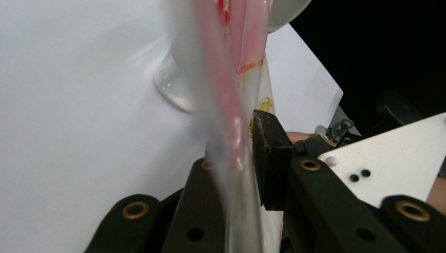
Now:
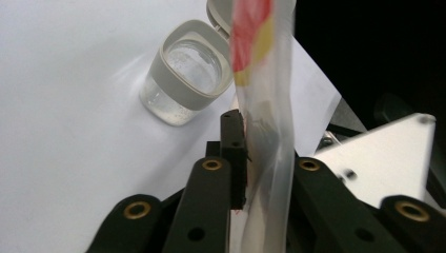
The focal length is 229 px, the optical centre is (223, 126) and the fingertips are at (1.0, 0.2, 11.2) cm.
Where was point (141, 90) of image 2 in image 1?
[156, 74]
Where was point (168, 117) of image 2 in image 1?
[183, 102]
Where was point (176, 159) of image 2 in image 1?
[189, 145]
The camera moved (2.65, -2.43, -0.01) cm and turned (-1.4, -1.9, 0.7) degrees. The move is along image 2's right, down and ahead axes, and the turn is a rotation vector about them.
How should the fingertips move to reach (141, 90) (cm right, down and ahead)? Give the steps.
In image 1: (156, 74)
Lens distortion: small
Without the rotation = (156, 74) rotated by (1.4, 1.9, -0.7) degrees = (163, 69)
Parallax in x = 163 - 141 = 22 px
Pixels from centre = 163 - 223 = -60 px
Depth = (focal length · move right - pixels from centre · move ahead) / parallax = (229 · 2.65 - (-60) · (-0.01)) / 22 = (606.85 - 0.6) / 22 = 606.25 / 22 = 27.6 cm
Right of the camera = (x - centre x) · depth / focal length = (141 - 223) · 27.6 / 229 = -9.9 cm
Down from the camera = (y - centre y) · depth / focal length = (90 - 126) · 27.6 / 229 = -4.3 cm
From the fingertips = (right, down, depth) - fingertips = (-9.9, -4.3, 27.6) - (1.0, 0.2, 11.2) = (-10.9, -4.5, 16.4) cm
Between the fingers? no
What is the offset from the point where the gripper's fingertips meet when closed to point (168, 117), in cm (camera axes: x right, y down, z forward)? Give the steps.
In image 1: (183, 102)
Lens distortion: small
Without the rotation = (183, 102) rotated by (1.4, 1.9, -0.7) degrees = (190, 97)
Parallax in x = 190 - 168 = 22 px
Pixels from centre = 190 - 223 = -33 px
Depth = (focal length · move right - pixels from centre · move ahead) / parallax = (229 · 2.65 - (-33) · (-0.01)) / 22 = (606.85 - 0.33) / 22 = 606.52 / 22 = 27.6 cm
Right of the camera = (x - centre x) · depth / focal length = (168 - 223) · 27.6 / 229 = -6.6 cm
Down from the camera = (y - centre y) · depth / focal length = (117 - 126) · 27.6 / 229 = -1.1 cm
From the fingertips = (right, down, depth) - fingertips = (-6.6, -1.1, 27.6) - (1.0, 0.2, 11.2) = (-7.6, -1.3, 16.4) cm
Between the fingers? no
